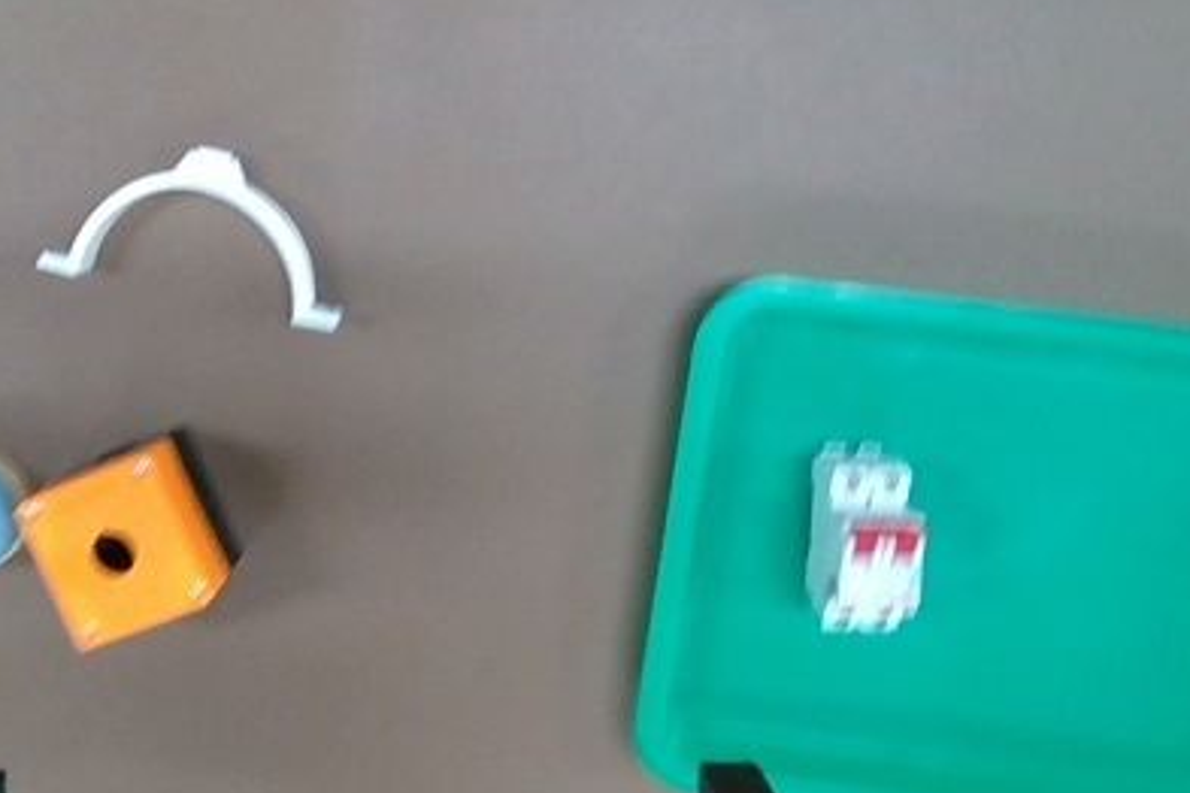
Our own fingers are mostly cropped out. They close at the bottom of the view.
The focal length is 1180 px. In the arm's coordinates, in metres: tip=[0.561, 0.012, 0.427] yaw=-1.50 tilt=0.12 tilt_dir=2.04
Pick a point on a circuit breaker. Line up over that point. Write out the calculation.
Circuit breaker: at (870, 534)
Spot straight below the gripper: (495, 342)
Gap right in the picture ~ 0.168 m
Gap up in the picture ~ -0.077 m
Picture right, in the arm's axes = (cos(yaw), sin(yaw)) = (cos(-1.50), sin(-1.50)) = (0.071, -0.997)
Picture up, in the arm's axes = (-sin(yaw), cos(yaw)) = (0.997, 0.071)
Move = gap right * picture right + gap up * picture up = 0.168 * (0.071, -0.997) + (-0.077) * (0.997, 0.071) = (-0.065, -0.173) m
Target = tip + move = (0.561, 0.012) + (-0.065, -0.173) = (0.496, -0.161) m
Distance to move = sqrt((-0.065)**2 + (-0.173)**2) = 0.185 m
Lined up already (within 0.02 m)? 0.185 >= 0.02, so no
